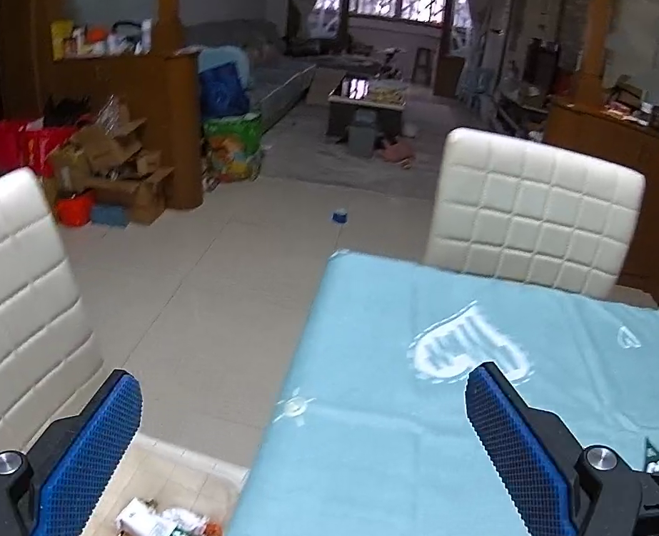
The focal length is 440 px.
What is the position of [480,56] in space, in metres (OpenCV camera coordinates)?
(1.967, -2.667, 4.921)

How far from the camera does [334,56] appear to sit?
5.080m

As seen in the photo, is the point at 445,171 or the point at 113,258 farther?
the point at 113,258

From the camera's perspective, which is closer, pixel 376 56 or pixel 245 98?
pixel 245 98

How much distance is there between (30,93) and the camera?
1911mm

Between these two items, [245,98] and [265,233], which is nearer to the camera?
[265,233]

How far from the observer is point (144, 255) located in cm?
194.3

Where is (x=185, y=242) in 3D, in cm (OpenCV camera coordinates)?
(-70.4, -12.1, 206.5)

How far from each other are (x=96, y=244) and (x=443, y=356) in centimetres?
195.6

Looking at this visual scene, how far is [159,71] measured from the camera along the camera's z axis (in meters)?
1.901

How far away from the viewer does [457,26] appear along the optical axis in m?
4.934

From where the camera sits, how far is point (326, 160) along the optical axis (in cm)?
309.3

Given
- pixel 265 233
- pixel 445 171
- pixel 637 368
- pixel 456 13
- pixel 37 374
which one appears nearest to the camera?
pixel 37 374

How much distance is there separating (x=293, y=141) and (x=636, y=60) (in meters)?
2.568

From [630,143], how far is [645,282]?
0.827m

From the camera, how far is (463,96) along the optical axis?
17.147 feet

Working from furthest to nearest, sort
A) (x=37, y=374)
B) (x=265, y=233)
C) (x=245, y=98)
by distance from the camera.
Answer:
(x=245, y=98)
(x=265, y=233)
(x=37, y=374)

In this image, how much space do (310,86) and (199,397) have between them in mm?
4015

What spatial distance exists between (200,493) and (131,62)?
207.0 cm

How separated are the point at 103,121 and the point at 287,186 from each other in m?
1.190

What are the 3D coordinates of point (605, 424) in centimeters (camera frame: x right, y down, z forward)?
(34.4, 19.6, 44.2)

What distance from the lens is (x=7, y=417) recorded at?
42.1 centimetres

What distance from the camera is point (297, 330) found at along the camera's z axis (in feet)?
5.401
